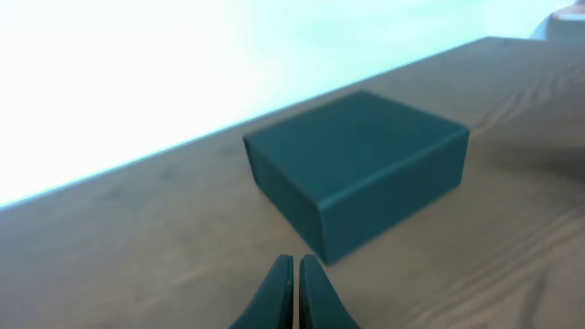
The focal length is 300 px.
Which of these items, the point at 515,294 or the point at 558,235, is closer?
the point at 515,294

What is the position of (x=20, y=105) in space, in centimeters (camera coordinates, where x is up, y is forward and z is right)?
(9.8, 48.2, -45.0)

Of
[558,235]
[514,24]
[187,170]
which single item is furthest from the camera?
[514,24]

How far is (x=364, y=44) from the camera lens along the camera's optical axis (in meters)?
0.73

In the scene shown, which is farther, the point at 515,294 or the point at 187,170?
the point at 187,170

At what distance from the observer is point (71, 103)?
51.2 cm

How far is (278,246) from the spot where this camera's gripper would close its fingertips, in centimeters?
24.4

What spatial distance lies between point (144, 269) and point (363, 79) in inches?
25.92

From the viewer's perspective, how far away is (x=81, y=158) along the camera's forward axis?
1.793 ft

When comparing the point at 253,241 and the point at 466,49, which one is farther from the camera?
the point at 466,49

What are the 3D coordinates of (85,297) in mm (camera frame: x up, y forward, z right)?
(-141, 312, -222)

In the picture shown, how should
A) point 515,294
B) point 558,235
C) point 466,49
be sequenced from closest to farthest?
point 515,294
point 558,235
point 466,49

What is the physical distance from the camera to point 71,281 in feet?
1.09

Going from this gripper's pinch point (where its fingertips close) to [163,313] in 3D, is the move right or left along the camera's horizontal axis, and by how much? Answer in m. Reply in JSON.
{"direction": "left", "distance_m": 0.125}

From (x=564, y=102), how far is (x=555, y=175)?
232mm

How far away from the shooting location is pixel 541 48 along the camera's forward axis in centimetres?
73.8

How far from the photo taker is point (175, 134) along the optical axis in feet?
2.00

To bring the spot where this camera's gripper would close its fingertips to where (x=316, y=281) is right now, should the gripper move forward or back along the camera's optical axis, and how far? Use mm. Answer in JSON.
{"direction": "back", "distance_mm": 21}

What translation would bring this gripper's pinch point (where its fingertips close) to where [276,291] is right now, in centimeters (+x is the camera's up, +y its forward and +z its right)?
(0.5, -2.7, -0.3)

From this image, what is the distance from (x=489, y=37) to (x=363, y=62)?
1.550 ft

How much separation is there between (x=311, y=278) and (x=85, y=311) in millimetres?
332

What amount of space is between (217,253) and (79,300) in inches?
5.83

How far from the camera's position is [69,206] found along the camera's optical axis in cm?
46.7

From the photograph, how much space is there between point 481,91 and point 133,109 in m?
0.68

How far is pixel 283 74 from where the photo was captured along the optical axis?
66.8 cm

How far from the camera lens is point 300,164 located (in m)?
0.31

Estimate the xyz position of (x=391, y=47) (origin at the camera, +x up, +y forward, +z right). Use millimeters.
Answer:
(308, 777, 255)
